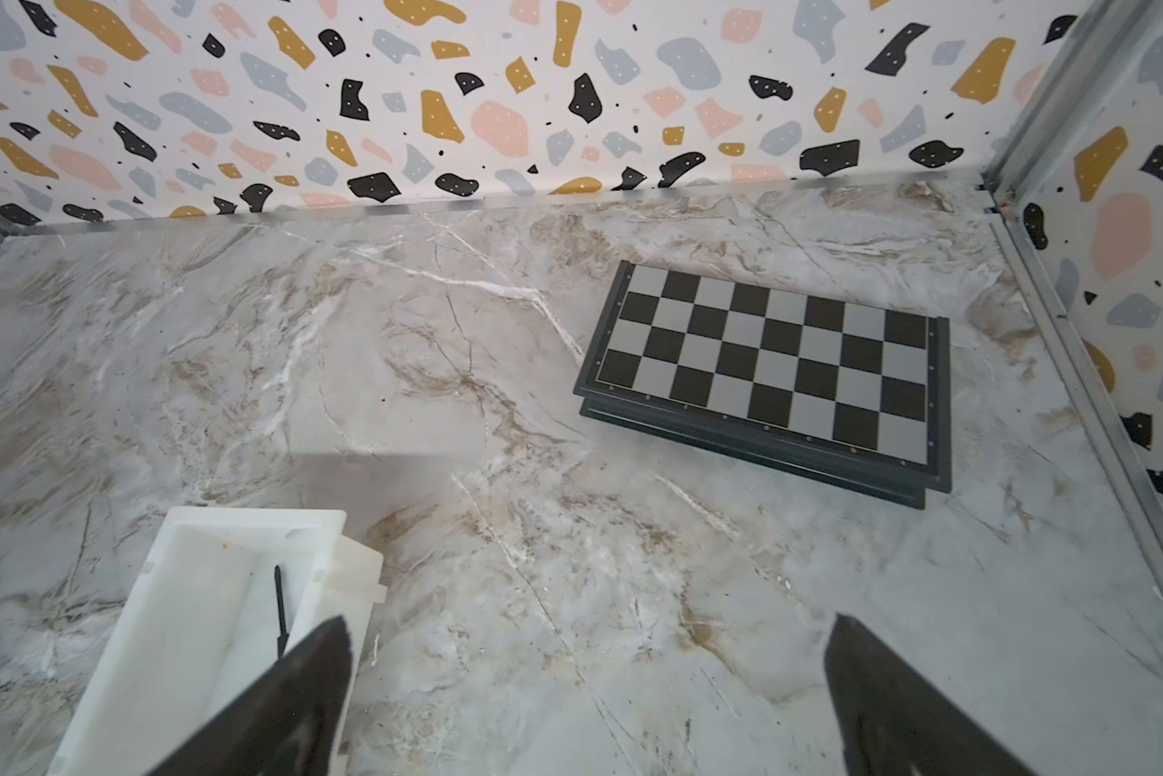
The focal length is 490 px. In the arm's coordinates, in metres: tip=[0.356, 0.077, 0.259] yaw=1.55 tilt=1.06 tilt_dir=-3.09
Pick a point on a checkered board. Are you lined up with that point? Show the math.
Checkered board: at (823, 373)
Where the gripper would land if lowered vertically: (646, 694)
Error right in the picture ≈ 0.135 m
Error up in the picture ≈ 0.177 m
Picture right, in the arm's axes = (cos(yaw), sin(yaw)) = (cos(1.55), sin(1.55)) = (0.021, 1.000)
Picture up, in the arm's axes = (-sin(yaw), cos(yaw)) = (-1.000, 0.021)
Move = error right × picture right + error up × picture up = 0.135 × (0.021, 1.000) + 0.177 × (-1.000, 0.021) = (-0.174, 0.139) m
Goal = tip + move = (0.356, 0.077) + (-0.174, 0.139) = (0.182, 0.216) m
Length of the move = √((-0.174)² + 0.139²) = 0.223 m
Lined up (within 0.02 m)? 0.223 ≥ 0.02, so no
